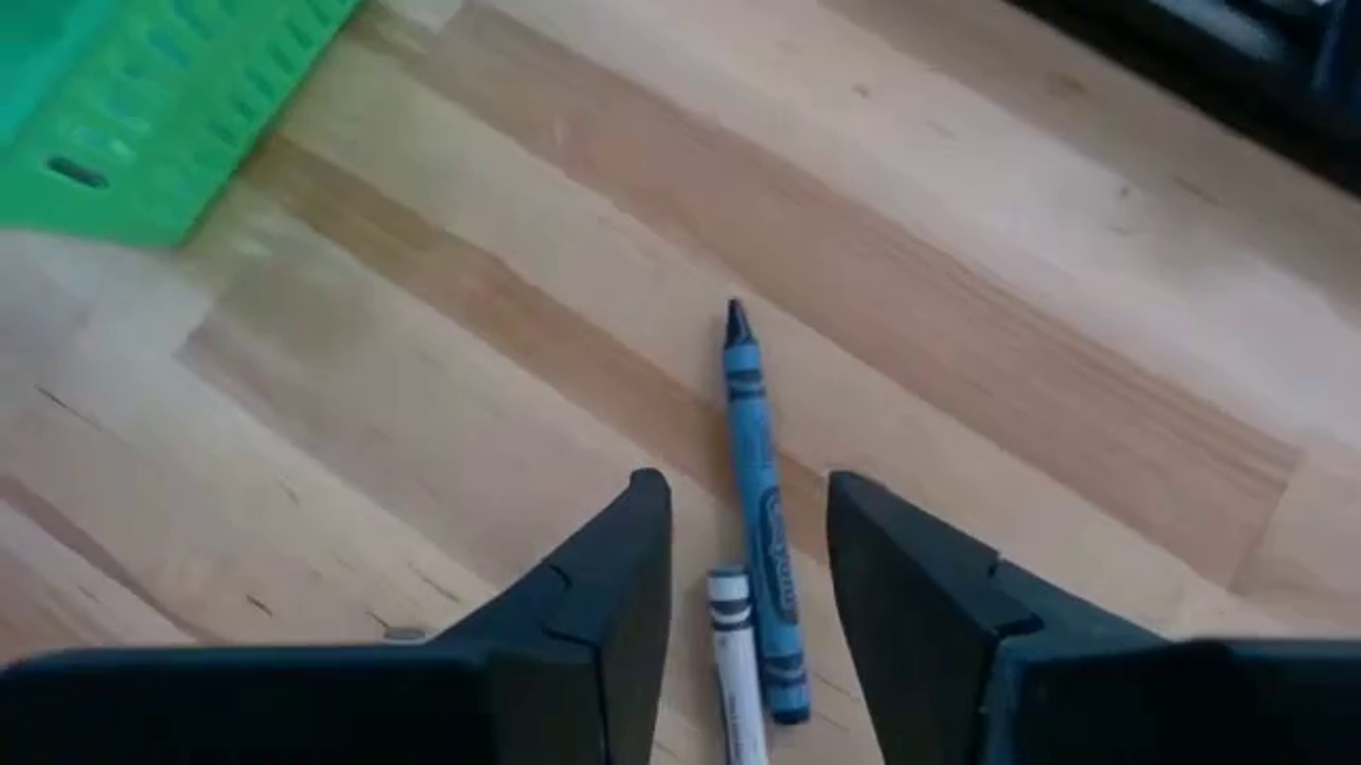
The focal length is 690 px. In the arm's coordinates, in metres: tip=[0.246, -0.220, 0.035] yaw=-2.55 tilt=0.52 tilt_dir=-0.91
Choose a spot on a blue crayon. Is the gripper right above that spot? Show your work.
Blue crayon: at (749, 413)
Where the gripper would land: (749, 498)
Error right in the picture ≈ 0.001 m
Error up in the picture ≈ 0.019 m
Picture right, in the arm's axes = (cos(yaw), sin(yaw)) = (cos(-2.55), sin(-2.55)) = (-0.830, -0.558)
Picture up, in the arm's axes = (-sin(yaw), cos(yaw)) = (0.558, -0.830)
Move = error right * picture right + error up * picture up = 0.001 * (-0.830, -0.558) + 0.019 * (0.558, -0.830) = (0.010, -0.016) m
New position = tip + move = (0.246, -0.220) + (0.010, -0.016) = (0.256, -0.236) m
Length of the move = sqrt(0.010^2 + (-0.016)^2) = 0.019 m
Lined up (within 0.02 m)? 0.019 < 0.02, so yes
